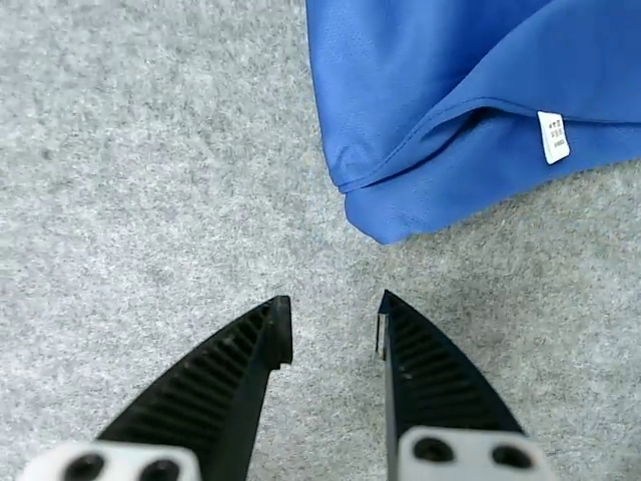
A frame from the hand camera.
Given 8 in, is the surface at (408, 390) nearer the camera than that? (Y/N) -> Y
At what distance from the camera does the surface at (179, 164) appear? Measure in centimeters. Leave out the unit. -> 20.2
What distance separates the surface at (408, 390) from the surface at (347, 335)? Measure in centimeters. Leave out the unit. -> 14.6
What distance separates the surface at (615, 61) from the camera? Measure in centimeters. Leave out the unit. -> 18.2
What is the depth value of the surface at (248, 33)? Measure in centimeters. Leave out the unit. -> 18.4
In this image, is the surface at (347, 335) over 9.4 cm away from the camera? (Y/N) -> Y
